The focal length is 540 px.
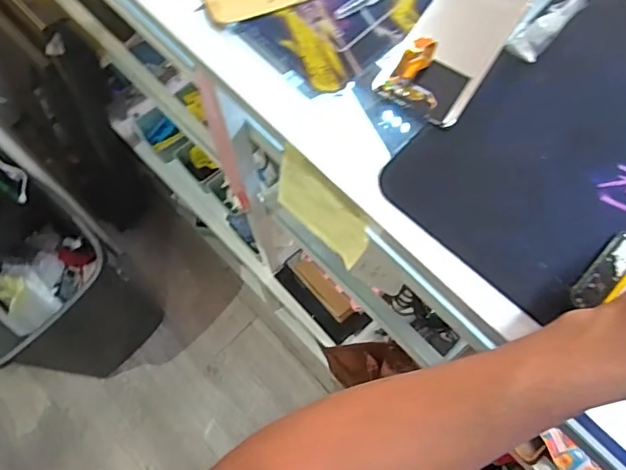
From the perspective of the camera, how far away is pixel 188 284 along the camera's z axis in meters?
1.448

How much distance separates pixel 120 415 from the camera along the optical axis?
1.362m

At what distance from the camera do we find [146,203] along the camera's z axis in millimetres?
1507

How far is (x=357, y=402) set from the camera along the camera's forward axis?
11.63 inches

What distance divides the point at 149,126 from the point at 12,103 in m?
0.472

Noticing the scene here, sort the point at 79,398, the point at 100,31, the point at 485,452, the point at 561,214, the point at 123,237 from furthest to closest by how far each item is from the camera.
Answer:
1. the point at 123,237
2. the point at 79,398
3. the point at 100,31
4. the point at 561,214
5. the point at 485,452

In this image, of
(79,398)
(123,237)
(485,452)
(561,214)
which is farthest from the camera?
(123,237)

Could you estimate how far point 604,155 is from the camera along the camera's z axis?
0.411 m

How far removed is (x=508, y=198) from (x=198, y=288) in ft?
3.757

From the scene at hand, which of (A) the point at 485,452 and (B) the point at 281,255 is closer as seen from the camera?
(A) the point at 485,452

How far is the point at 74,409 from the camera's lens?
136.7 centimetres

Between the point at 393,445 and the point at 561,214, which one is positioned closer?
the point at 393,445

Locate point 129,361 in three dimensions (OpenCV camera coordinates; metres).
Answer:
(-0.465, 0.325, 1.398)

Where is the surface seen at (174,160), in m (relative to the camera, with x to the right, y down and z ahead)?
(-0.312, -0.168, 1.245)

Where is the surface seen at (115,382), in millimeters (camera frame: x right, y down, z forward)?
(-495, 374, 1382)

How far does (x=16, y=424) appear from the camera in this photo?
135.0 centimetres

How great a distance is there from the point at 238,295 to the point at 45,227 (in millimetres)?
498

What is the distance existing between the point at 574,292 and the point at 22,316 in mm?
1296

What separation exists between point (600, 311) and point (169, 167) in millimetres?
1100

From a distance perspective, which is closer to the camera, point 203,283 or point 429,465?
point 429,465

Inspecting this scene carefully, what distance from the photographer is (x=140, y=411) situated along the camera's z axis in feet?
4.474

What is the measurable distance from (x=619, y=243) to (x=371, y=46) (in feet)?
0.815

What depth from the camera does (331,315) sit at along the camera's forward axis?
43.78 inches
